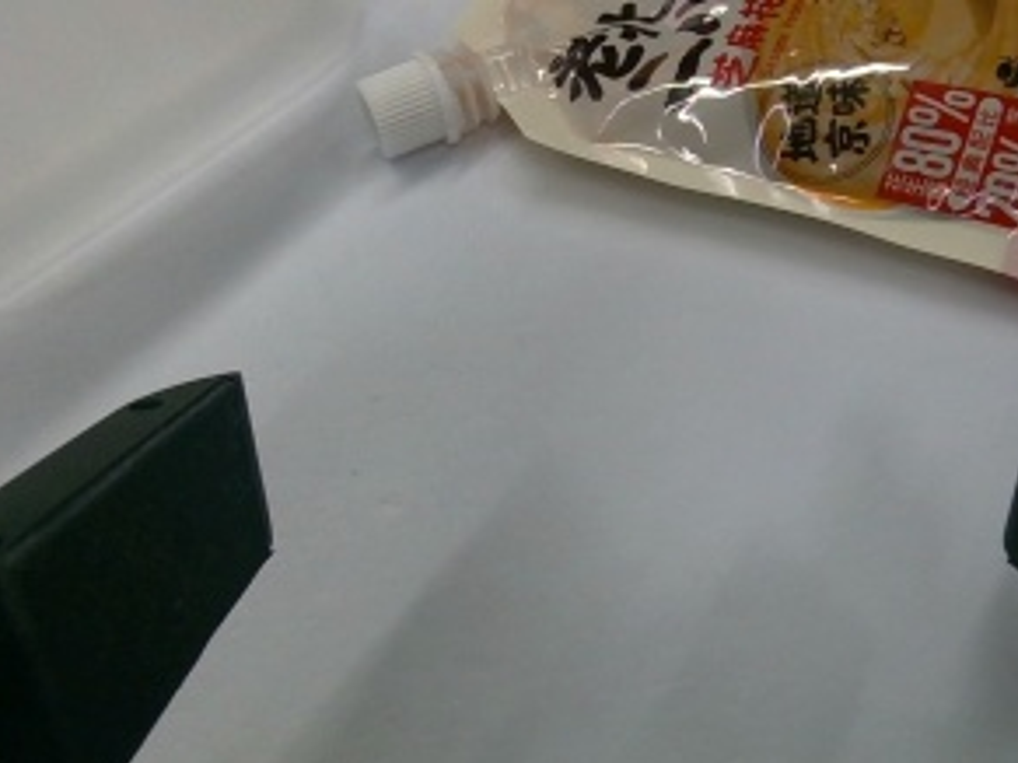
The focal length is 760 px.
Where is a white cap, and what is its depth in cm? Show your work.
Location: (411, 99)
Edge pixels: (375, 121), (454, 92)
Apparent size = sqrt((454 - 375)**2 + (121 - 92)**2) = 84 px
True size ~ 1.8 cm
Depth = focal length * true size / apparent size = 760 * 1.8 / 84 = 16.3 cm
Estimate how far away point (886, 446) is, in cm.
12.9
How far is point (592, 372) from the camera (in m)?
0.142
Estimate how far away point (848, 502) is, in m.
0.125
